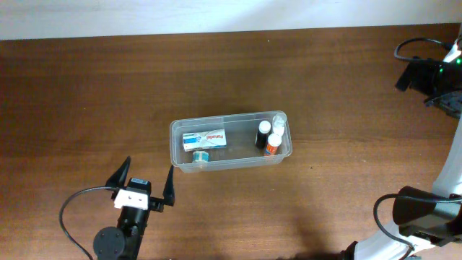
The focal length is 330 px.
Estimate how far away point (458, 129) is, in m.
0.464
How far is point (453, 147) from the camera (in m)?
0.461
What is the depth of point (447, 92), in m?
0.560
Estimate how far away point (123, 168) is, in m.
0.706
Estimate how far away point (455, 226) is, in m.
0.474
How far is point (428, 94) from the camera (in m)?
0.599
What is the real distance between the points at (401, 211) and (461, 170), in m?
0.117
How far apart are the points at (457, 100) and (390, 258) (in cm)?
30.9
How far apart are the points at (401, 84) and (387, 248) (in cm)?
30.4
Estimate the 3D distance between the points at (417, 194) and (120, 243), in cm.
48.5
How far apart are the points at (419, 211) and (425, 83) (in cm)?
26.6
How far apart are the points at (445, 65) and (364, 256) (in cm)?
38.4
